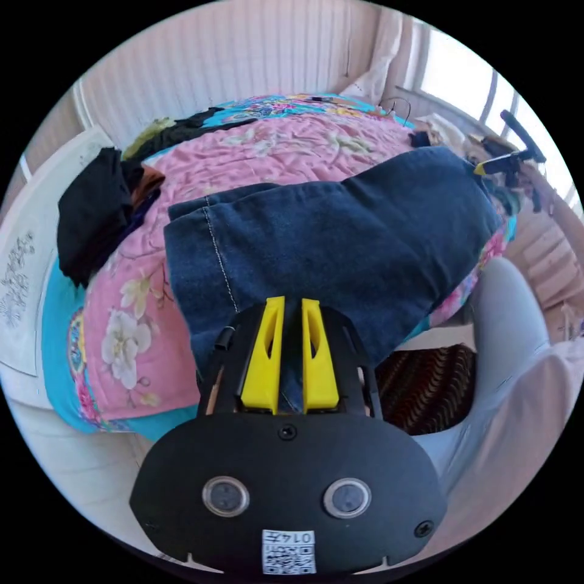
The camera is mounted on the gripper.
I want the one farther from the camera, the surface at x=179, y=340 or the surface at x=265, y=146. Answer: The surface at x=265, y=146 lies farther out.
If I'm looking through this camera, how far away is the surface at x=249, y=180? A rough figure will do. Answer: About 35 cm from the camera.
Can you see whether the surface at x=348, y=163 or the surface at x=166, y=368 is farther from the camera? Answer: The surface at x=348, y=163 is the farther one.
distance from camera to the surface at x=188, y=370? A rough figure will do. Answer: 22 cm.
